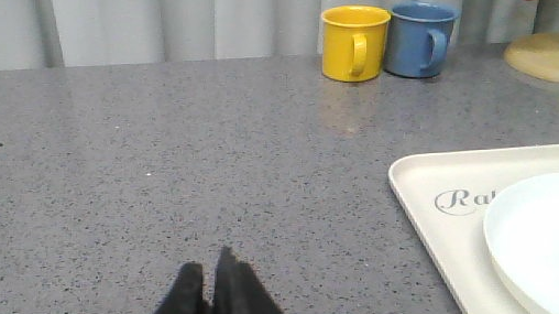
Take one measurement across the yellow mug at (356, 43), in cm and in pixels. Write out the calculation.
Physical size: about 6.6 cm
Opposite edges: (324, 43), (384, 43)
Apparent size = 384 - 324 = 60 px
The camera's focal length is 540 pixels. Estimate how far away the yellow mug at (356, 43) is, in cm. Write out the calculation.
Depth = focal length * physical size / apparent size = 540 * 6.6 / 60 = 59.4 cm
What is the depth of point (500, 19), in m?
0.701
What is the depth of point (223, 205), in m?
0.425
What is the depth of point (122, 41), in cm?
69.5
